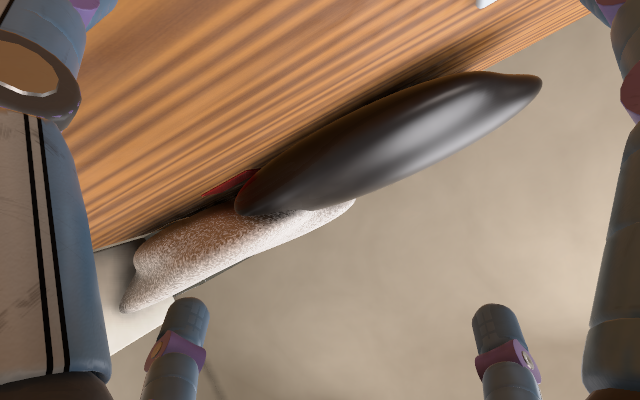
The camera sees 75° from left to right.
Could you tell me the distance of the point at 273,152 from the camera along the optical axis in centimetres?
72.3

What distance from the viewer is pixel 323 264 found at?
6.732ft

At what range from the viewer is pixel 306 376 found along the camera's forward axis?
2160 millimetres

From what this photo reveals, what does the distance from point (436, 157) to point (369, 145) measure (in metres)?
0.142

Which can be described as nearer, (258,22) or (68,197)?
(68,197)

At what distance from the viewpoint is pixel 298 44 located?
1.067ft

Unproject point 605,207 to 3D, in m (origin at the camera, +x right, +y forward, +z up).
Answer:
(1.124, 1.657, -0.030)

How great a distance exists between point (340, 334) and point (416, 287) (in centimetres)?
45.3

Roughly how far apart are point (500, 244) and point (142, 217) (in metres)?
1.517

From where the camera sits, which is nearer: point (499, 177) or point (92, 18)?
point (92, 18)

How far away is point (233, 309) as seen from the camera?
7.357ft

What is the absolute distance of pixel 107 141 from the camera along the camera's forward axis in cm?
33.4

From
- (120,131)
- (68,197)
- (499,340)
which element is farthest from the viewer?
(120,131)

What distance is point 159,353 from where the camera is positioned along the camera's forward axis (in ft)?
0.610

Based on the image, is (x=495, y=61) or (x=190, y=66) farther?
(x=495, y=61)

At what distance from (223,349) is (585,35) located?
2.218m

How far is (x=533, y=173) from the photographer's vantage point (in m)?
1.719

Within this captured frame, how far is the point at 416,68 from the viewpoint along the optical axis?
1.991ft

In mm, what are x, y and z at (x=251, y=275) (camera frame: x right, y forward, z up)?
(-355, 2182, -391)

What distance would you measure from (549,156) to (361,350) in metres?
1.212

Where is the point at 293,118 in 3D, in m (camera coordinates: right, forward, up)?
(-0.035, 0.552, 0.107)

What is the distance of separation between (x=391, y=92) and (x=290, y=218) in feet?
0.926

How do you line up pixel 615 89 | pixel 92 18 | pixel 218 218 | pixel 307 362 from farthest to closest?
pixel 307 362 > pixel 615 89 > pixel 218 218 > pixel 92 18
